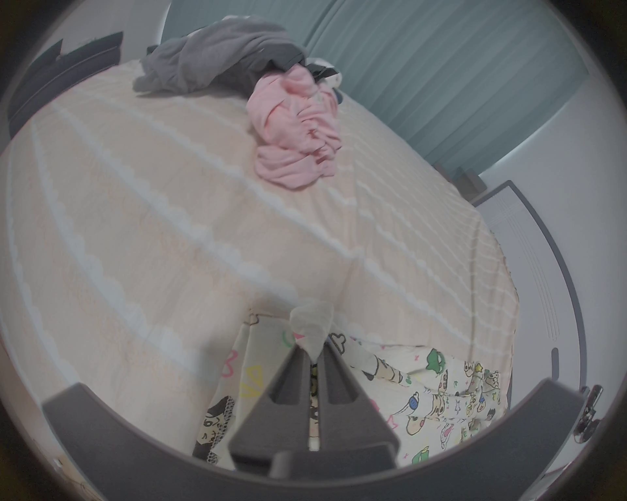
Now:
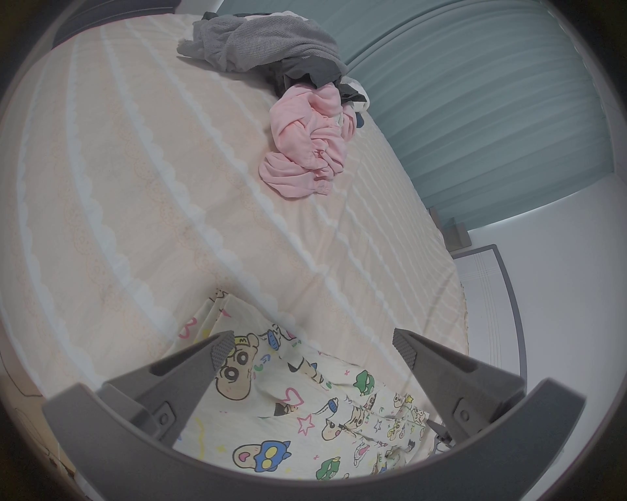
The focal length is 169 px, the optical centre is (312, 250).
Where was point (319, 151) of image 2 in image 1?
[312, 131]
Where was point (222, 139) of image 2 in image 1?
[207, 151]
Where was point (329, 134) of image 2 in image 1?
[315, 112]
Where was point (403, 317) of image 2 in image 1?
[449, 280]
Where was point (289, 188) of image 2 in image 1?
[293, 177]
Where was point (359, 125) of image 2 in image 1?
[339, 101]
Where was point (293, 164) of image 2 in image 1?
[289, 151]
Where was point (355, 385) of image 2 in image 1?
[428, 367]
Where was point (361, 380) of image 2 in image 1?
[432, 360]
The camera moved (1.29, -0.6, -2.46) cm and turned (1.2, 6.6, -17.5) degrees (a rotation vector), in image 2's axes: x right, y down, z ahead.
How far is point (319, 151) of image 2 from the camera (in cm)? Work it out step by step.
Match in image 1: (312, 131)
Lens distortion: too large to triangulate
Depth: about 22.8 cm
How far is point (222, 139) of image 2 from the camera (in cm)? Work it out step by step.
Match in image 1: (207, 151)
Lens distortion: too large to triangulate
Depth: about 17.2 cm
